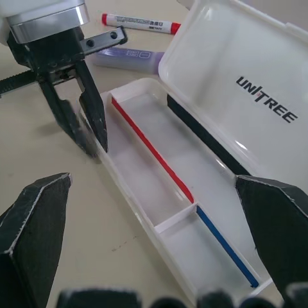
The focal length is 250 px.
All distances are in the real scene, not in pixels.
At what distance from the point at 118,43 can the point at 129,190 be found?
11.3 centimetres

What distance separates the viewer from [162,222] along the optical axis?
17.6 centimetres

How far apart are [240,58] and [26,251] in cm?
20.5

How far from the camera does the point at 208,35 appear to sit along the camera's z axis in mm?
227

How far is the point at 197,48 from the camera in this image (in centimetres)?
23.4

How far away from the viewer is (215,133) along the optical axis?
8.69 inches

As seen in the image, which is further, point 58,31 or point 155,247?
point 155,247

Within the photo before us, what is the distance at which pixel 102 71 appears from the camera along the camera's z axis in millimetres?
288

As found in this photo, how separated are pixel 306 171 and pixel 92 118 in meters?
0.158

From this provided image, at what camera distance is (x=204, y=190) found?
0.644ft

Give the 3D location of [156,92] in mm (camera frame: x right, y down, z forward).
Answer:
(3, -62, 257)

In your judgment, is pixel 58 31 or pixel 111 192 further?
pixel 111 192

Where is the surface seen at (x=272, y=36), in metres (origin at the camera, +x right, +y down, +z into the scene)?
(0.086, -0.085, 0.190)

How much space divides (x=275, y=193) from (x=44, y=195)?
69 millimetres

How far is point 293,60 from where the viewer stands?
181mm

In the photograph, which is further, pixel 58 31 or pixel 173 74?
pixel 173 74

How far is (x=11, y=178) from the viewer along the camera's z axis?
0.652ft
